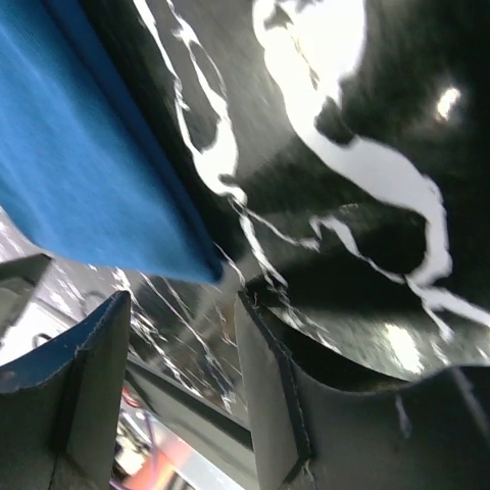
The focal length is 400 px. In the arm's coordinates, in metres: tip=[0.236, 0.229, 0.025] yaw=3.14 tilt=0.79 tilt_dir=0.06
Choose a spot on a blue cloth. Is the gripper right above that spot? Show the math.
Blue cloth: at (15, 77)
Where the gripper would land: (197, 288)
Error right in the picture ≈ -0.073 m
Error up in the picture ≈ 0.061 m
Picture right, in the arm's axes = (cos(yaw), sin(yaw)) = (cos(3.14), sin(3.14)) = (-1.000, 0.002)
Picture up, in the arm's axes = (-sin(yaw), cos(yaw)) = (-0.002, -1.000)
Move = error right · picture right + error up · picture up = -0.073 · (-1.000, 0.002) + 0.061 · (-0.002, -1.000) = (0.073, -0.061) m
New position = tip + move = (0.236, 0.229) + (0.073, -0.061) = (0.309, 0.168) m
Length of the move = √(0.073² + (-0.061)²) = 0.095 m
Lined up (within 0.02 m)? 0.095 ≥ 0.02, so no
